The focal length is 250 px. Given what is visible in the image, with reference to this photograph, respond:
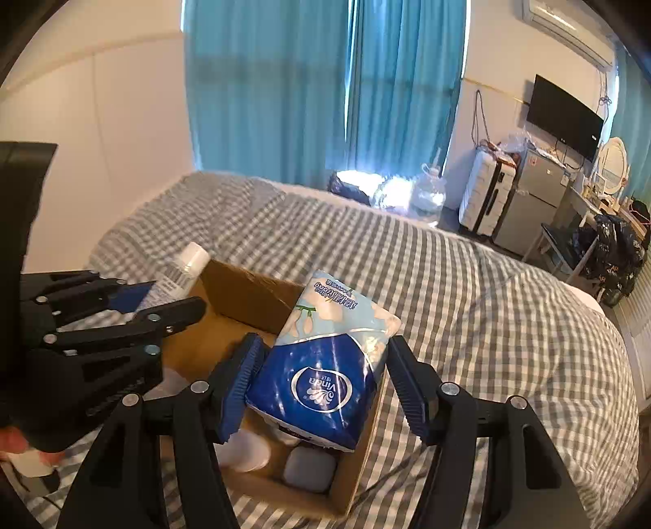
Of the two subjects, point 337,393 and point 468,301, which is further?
point 468,301

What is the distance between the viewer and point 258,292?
0.254 m

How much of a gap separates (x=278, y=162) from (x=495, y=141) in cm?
167.7

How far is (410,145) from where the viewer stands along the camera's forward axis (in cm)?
189.6

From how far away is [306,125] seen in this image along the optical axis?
4.768 ft

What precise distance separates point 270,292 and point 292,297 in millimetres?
23

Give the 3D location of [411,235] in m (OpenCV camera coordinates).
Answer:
(0.160, -0.070, 0.446)

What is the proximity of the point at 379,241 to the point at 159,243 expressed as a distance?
38.6 cm

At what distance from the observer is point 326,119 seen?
1.657m

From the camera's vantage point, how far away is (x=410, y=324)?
0.319m

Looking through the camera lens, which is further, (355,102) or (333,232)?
(355,102)

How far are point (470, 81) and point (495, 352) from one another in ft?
6.813

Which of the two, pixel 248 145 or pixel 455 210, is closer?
pixel 248 145

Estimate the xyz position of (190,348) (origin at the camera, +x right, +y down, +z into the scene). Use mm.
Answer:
(-166, 93, 267)

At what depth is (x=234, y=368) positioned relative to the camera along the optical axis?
80 mm

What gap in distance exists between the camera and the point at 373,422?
0.513ft

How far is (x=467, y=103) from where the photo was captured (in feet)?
4.566

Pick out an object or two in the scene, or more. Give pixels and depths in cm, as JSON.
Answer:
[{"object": "blue tissue pack", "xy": [325, 357], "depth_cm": 9.6}, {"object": "grey checked cover", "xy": [467, 293], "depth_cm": 33.9}, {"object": "open cardboard box", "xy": [243, 281], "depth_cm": 25.0}]
